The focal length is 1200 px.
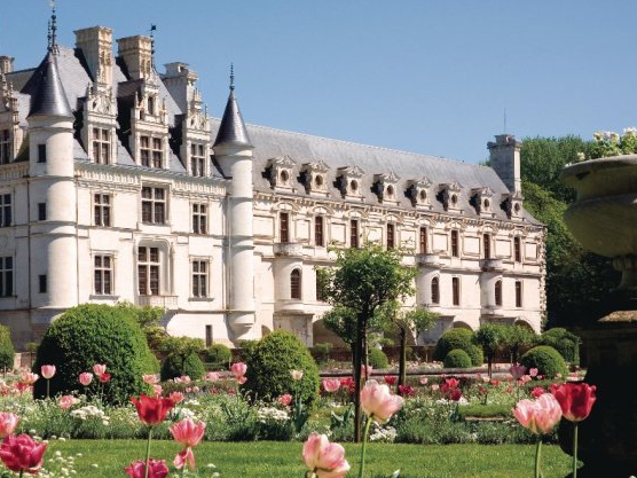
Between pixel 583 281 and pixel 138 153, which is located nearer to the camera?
pixel 138 153

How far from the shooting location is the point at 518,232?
2573 inches

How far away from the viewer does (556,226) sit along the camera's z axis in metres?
72.8

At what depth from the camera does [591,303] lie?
63.7m

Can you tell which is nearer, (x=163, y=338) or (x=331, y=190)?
(x=163, y=338)

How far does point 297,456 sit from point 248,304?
35.8 meters

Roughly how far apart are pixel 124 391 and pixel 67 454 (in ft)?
19.6

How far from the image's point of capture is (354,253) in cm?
1985

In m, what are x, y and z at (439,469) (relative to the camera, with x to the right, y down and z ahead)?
(1.16, 2.21, 11.48)

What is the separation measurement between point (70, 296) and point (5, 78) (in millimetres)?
9256

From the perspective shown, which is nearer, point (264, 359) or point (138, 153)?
point (264, 359)

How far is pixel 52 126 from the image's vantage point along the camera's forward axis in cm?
4153

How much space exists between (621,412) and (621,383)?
210 millimetres

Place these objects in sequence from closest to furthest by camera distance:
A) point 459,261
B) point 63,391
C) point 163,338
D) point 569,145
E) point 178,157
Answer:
1. point 63,391
2. point 163,338
3. point 178,157
4. point 459,261
5. point 569,145

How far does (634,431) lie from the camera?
28.2 ft

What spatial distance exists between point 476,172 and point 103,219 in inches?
1099

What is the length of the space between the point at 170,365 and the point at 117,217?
13621mm

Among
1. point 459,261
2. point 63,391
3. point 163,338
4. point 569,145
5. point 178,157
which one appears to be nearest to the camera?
point 63,391

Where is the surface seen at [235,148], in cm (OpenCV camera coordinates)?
(-339, -369, 4880)

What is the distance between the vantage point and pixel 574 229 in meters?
9.25

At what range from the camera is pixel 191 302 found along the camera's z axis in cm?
4633

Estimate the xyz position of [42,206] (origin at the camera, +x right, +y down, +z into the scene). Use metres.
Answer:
(-9.77, -1.14, 42.10)

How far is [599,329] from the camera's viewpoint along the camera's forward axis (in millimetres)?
8874
